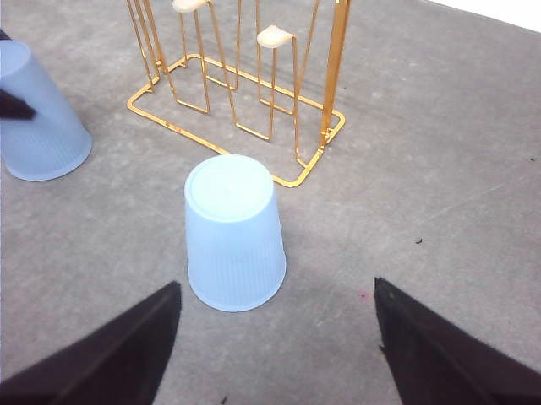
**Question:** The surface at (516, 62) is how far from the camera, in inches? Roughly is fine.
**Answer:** It's roughly 21 inches from the lens.

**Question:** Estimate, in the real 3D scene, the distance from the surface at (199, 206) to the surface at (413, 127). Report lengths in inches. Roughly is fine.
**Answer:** Best guess: 12 inches.

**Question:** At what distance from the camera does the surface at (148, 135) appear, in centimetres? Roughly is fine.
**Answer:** The camera is 42 centimetres from the surface at (148, 135).

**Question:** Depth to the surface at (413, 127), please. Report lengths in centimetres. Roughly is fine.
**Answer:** Estimated at 44 centimetres.

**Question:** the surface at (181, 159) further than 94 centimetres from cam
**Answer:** no

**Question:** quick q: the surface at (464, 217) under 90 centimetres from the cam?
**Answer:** yes

